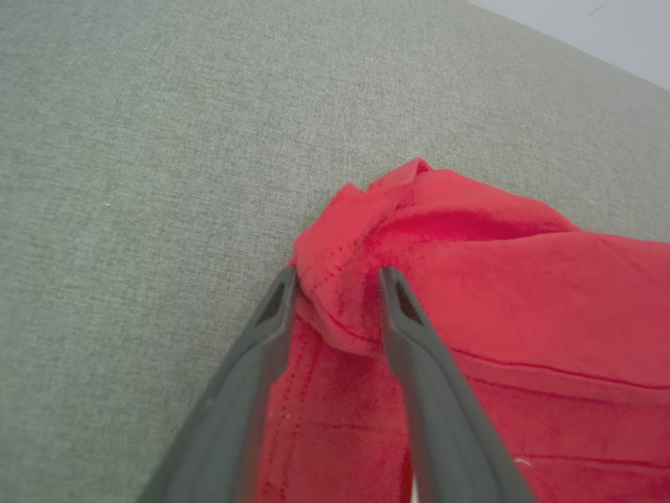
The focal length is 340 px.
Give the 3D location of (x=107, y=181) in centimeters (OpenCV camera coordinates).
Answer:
(-8.6, -2.6, 12.4)

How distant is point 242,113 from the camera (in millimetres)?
151

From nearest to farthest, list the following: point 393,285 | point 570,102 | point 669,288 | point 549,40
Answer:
point 393,285
point 669,288
point 570,102
point 549,40

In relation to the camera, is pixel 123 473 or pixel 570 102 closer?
pixel 123 473

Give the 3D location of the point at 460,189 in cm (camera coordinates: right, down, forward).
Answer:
(5.2, -2.6, 14.0)

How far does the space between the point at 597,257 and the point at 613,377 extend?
4.7cm

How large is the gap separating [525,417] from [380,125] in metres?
0.137

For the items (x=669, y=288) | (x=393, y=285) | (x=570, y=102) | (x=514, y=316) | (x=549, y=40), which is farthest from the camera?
(x=549, y=40)

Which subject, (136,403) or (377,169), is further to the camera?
(377,169)

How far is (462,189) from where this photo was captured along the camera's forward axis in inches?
5.51

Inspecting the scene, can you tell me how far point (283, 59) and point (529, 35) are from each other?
0.224 metres

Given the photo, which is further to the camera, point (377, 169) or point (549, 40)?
point (549, 40)

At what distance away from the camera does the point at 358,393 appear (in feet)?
0.362

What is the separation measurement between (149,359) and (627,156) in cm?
28.9

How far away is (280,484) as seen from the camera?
0.321 ft

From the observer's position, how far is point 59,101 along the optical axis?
133mm

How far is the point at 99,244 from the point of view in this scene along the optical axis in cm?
11.6

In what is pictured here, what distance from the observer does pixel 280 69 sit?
0.553 ft

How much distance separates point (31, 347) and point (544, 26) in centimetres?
62.4

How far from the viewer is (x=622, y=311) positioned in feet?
0.426

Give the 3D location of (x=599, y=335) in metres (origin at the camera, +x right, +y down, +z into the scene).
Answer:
(0.096, 0.031, 0.122)

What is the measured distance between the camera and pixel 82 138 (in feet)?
0.423

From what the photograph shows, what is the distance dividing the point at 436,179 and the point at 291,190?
0.198 ft
